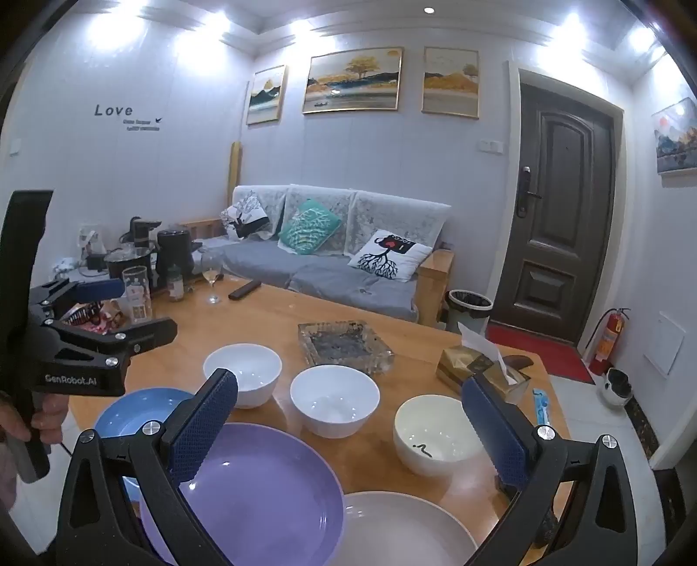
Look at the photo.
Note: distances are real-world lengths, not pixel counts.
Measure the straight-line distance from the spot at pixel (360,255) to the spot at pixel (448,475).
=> Roughly 1.41 meters
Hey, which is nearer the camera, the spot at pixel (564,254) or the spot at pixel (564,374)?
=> The spot at pixel (564,374)
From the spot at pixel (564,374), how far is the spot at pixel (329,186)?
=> Roughly 2.15 meters
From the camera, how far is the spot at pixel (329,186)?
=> Roughly 1.93 meters
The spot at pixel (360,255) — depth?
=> Roughly 1.60 meters
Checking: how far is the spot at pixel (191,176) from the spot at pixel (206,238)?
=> Roughly 0.57 meters
